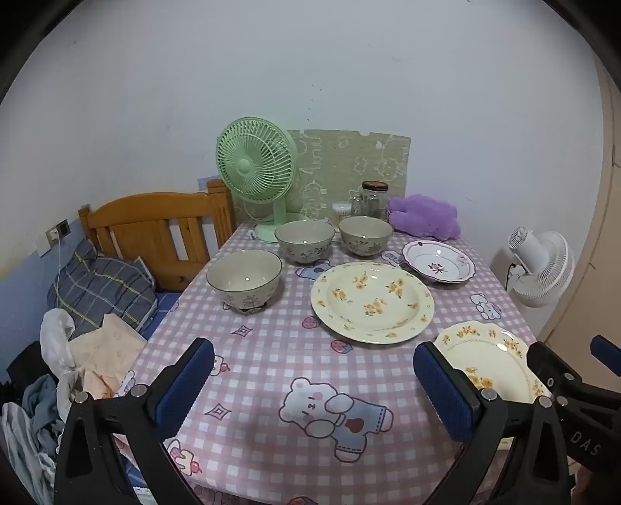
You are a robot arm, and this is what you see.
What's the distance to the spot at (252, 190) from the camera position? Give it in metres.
Roughly 0.520 metres
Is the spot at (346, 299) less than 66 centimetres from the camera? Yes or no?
Yes
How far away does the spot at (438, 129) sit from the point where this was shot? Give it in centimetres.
Roughly 55.2 centimetres
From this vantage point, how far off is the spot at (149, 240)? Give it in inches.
Roughly 33.0 inches
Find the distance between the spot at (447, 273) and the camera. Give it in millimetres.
Roughly 478 millimetres
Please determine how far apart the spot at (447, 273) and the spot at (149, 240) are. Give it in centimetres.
Roughly 107.4 centimetres
